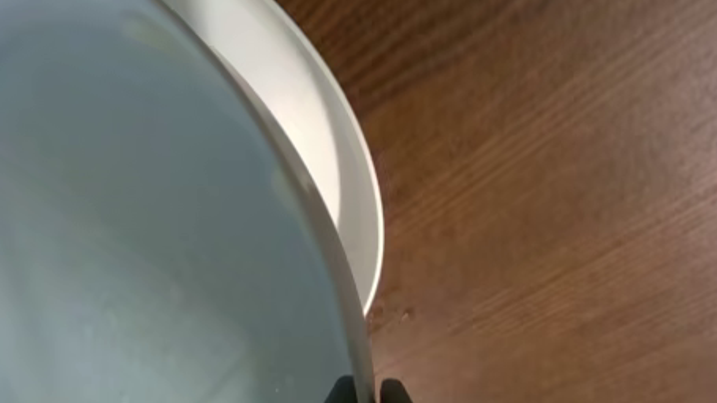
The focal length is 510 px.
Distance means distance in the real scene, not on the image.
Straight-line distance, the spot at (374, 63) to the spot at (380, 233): 56mm.
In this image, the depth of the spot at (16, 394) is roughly 139mm.
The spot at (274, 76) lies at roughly 148mm from the camera.
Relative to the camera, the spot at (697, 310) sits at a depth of 164mm.
